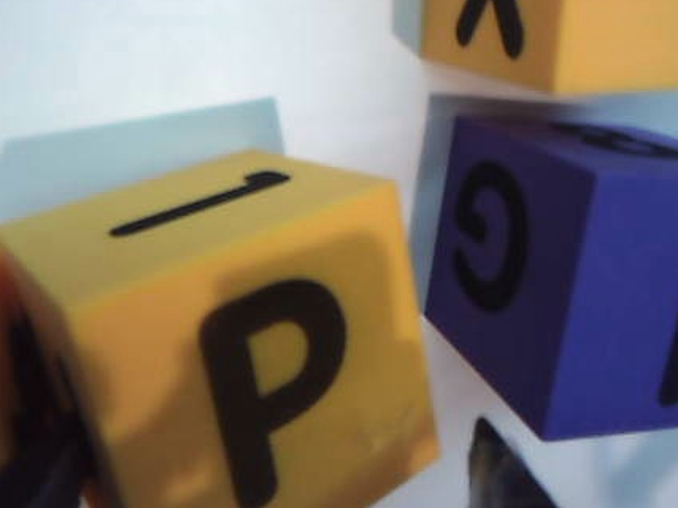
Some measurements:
### If the image were flipped left-to-right, on which side of the purple block near (615,261) would the yellow block near (221,305) be, right or left?
right

### Which would be the incorrect pick if the instruction was 'take the one on the right in this view', the yellow block near (221,305) or the purple block near (615,261)?
the yellow block

